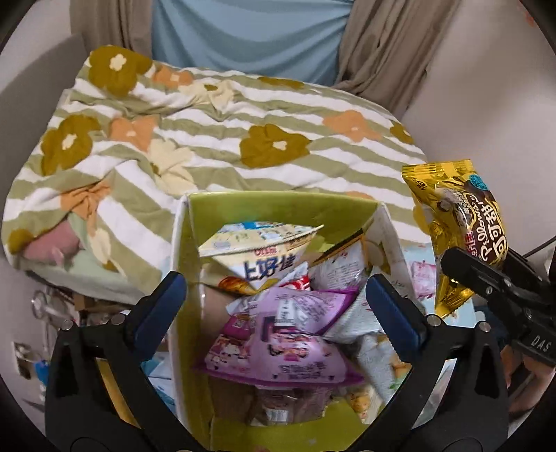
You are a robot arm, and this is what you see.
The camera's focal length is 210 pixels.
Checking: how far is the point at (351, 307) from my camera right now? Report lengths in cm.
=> 15.1 cm.
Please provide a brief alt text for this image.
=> Gripper holding gold package over a box
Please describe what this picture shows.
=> A black robotic gripper holds a shiny gold package above an open box of assorted packaged items, with a bed covered in striped floral bedding behind it.
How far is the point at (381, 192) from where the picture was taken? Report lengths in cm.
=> 73.4 cm.
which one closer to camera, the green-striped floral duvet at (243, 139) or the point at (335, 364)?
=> The point at (335, 364).
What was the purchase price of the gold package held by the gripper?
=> The photo cannot show its price.
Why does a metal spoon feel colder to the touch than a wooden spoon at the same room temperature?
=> Metal conducts heat away from the skin faster than wood does.
